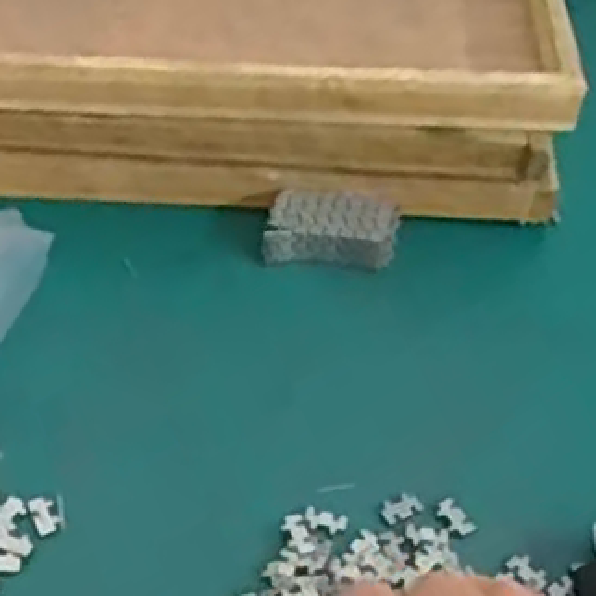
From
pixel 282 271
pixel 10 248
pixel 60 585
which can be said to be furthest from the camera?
pixel 282 271

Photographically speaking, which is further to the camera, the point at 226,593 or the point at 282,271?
the point at 282,271

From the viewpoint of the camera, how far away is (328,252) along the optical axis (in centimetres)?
58.6

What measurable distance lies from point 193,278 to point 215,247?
2.3 cm

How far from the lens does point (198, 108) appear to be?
1.896ft

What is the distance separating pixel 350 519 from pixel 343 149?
195 millimetres

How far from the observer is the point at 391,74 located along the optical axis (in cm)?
56.5

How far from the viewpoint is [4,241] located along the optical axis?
0.528 metres

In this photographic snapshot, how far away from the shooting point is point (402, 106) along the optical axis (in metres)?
0.574

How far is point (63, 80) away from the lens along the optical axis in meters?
0.560

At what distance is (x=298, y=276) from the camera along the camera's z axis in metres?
0.582

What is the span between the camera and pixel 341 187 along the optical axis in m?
0.603

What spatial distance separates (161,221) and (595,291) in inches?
8.91

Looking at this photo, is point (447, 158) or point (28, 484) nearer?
point (28, 484)

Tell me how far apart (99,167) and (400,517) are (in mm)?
241

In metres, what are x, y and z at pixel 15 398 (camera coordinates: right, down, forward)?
(-0.129, 0.046, 0.525)

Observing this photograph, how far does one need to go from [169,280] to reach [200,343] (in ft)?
0.136

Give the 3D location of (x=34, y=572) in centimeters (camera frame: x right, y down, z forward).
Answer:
(-10.8, 11.2, 46.7)

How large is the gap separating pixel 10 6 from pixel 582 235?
0.328 m

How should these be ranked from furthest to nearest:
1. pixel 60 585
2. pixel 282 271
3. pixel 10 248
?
pixel 282 271 → pixel 10 248 → pixel 60 585

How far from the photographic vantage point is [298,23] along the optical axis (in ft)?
2.050

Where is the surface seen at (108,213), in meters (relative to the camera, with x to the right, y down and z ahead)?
(-0.099, -0.044, 0.601)

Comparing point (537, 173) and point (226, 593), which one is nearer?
point (226, 593)
